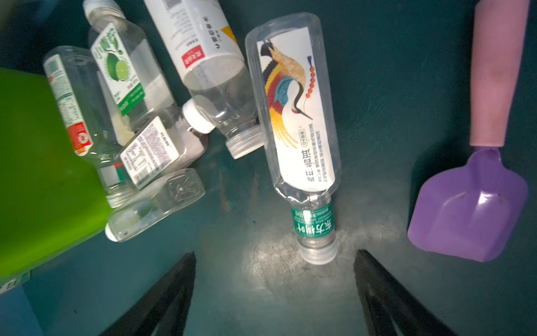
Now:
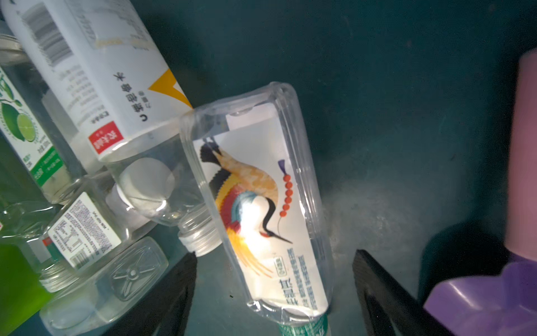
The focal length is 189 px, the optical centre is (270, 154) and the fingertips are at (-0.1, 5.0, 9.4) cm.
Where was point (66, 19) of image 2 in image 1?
out of view
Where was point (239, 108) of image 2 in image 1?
[286, 22]
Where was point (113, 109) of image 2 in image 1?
[200, 37]
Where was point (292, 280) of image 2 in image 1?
[311, 151]
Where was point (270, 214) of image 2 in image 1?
[299, 95]
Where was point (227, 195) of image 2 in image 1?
[273, 80]
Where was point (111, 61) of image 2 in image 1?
[202, 8]
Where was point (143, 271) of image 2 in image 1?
[187, 191]
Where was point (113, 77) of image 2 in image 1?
[202, 18]
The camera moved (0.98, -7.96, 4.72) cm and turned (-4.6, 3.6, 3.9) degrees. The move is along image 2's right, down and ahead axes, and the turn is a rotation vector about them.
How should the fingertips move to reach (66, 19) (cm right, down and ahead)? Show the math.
Same point in image 1: out of view, so can't triangulate
Depth ≈ 9.9 cm
Right of the camera ≈ -10.7 cm
Down from the camera ≈ -6.6 cm
From the fingertips = (right, down, depth) - fingertips = (-10.7, -6.6, 9.9) - (-0.1, 5.0, 9.4) = (-10.6, -11.6, 0.5) cm
Would the fingertips close on that exact spot? no
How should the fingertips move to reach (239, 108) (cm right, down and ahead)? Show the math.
Same point in image 1: (286, 22)
Lens distortion: small, but non-square pixels can throw off triangulation
Depth ≈ 8.0 cm
Right of the camera = (x - centre x) · depth / focal length = (239 - 270) · 8.0 / 189 = -1.3 cm
Down from the camera = (y - centre y) · depth / focal length = (108 - 154) · 8.0 / 189 = -1.9 cm
From the fingertips = (right, down, depth) - fingertips = (-1.3, -1.9, 8.0) - (-0.1, 5.0, 9.4) = (-1.2, -6.9, -1.4) cm
Would the fingertips close on that exact spot? no
